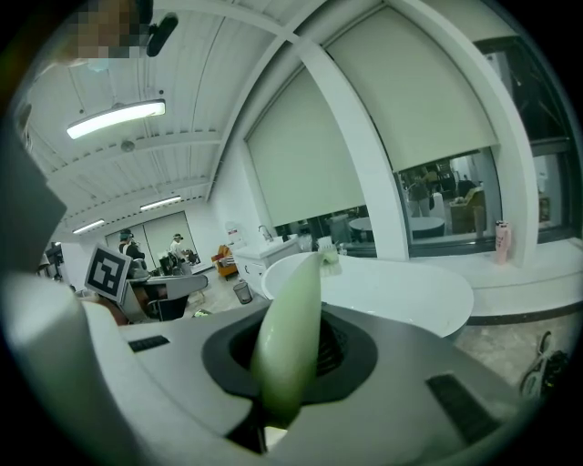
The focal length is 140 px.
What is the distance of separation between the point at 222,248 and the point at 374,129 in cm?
520.9

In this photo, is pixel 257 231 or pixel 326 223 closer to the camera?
pixel 326 223

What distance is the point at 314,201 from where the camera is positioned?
138.4cm

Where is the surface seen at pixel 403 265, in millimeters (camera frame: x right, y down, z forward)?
(715, 225, 732)

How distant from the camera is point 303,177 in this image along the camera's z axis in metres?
1.389

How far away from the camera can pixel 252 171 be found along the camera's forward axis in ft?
6.761

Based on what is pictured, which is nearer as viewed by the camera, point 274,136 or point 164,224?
point 274,136

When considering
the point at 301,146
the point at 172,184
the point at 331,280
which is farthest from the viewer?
the point at 172,184

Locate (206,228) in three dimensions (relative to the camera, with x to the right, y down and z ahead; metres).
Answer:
(-3.491, -0.069, 5.050)

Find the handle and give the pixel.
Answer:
[290, 341]

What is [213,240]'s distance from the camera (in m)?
5.171

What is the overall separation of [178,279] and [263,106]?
7.073ft

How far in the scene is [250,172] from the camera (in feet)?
6.686

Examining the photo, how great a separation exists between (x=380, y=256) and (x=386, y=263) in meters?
0.092

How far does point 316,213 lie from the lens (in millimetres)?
1414

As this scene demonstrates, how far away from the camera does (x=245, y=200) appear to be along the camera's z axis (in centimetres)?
228.0

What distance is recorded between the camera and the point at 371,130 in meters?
0.695

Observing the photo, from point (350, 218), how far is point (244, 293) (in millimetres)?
1774

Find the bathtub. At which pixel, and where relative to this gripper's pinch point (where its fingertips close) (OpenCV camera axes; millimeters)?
(401, 284), offset (726, 303, 626)
